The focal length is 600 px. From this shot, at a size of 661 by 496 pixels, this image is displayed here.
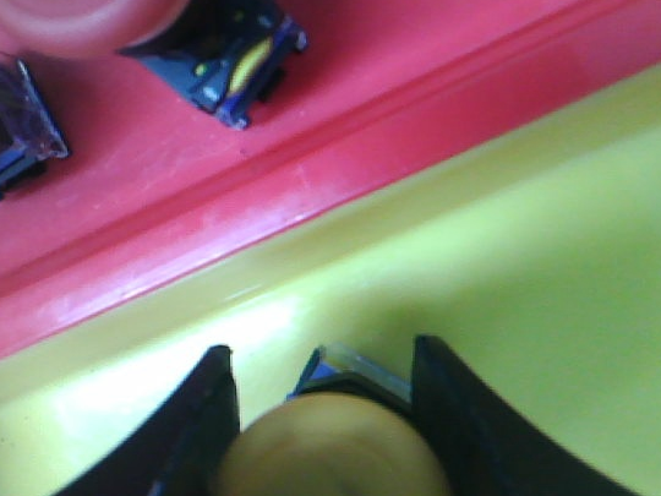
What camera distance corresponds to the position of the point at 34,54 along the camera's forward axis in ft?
0.569

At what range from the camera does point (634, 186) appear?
15.5 cm

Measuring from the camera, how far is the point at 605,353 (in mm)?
158

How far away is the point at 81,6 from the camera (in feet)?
0.298

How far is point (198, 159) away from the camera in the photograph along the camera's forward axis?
0.553 feet

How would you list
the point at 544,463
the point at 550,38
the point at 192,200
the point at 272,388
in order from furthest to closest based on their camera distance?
1. the point at 272,388
2. the point at 192,200
3. the point at 550,38
4. the point at 544,463

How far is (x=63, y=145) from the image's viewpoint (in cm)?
16.9

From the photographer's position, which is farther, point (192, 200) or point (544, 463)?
point (192, 200)

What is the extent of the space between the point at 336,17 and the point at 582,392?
118 millimetres

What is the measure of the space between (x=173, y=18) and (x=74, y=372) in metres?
0.119

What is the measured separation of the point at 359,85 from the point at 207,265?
2.51 inches

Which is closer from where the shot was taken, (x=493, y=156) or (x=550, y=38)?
(x=550, y=38)

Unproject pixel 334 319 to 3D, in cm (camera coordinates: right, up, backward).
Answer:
(0.1, -2.0, -16.8)

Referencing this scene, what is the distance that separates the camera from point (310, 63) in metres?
0.163

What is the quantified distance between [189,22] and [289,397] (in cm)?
9.5

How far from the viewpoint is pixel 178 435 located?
0.082 metres

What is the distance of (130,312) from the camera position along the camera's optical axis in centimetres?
14.7

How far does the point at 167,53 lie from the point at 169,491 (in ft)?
0.275

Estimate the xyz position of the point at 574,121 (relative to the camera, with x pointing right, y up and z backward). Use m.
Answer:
(0.061, 0.031, -0.151)

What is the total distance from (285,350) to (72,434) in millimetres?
69

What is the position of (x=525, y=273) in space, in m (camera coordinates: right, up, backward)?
(0.051, -0.007, -0.160)

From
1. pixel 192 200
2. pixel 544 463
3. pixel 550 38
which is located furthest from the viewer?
pixel 192 200

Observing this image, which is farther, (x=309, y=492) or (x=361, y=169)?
(x=361, y=169)
